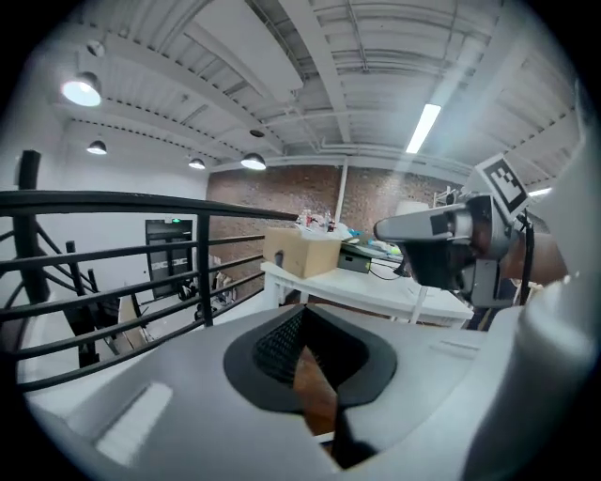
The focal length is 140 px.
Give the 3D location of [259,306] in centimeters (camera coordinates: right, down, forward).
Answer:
(-39.1, 67.0, 123.9)

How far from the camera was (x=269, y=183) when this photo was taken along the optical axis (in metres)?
4.178

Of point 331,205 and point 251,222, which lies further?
point 251,222

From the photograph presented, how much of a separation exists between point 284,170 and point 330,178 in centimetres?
142.1

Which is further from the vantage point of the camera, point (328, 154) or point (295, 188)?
point (295, 188)

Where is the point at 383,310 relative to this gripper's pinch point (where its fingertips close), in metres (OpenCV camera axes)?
(0.266, 0.192, 0.288)

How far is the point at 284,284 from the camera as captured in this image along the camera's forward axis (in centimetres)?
55.0

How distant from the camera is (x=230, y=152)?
13.759 feet

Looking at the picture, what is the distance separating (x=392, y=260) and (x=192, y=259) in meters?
7.294

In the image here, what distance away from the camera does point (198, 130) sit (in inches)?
113.91

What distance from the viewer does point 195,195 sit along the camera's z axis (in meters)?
4.988

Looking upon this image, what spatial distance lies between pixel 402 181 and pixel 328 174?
1.804m

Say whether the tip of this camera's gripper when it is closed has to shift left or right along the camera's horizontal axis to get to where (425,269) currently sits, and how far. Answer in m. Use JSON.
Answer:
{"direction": "right", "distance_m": 0.147}

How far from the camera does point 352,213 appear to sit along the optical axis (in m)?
3.238

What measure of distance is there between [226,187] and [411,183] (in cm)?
594.3

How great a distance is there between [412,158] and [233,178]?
560.4 cm

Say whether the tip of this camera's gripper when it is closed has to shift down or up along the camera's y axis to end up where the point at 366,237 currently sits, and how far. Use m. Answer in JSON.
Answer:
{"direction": "up", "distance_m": 0.050}

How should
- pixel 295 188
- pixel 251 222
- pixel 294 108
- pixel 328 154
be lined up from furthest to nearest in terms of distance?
pixel 251 222
pixel 295 188
pixel 328 154
pixel 294 108

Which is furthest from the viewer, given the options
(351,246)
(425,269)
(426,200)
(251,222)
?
(251,222)

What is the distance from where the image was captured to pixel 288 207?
3.939 meters

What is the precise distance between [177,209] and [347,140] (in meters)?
3.223

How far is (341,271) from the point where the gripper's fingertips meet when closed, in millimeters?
532

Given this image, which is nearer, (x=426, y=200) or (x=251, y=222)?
(x=426, y=200)

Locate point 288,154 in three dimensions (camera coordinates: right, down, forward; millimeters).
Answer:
(-355, -2446, 3868)

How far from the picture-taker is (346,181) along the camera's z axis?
3.248 meters

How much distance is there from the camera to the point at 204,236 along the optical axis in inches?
28.29

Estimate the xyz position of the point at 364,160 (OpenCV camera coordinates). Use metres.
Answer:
(1.551, -1.852, 3.018)
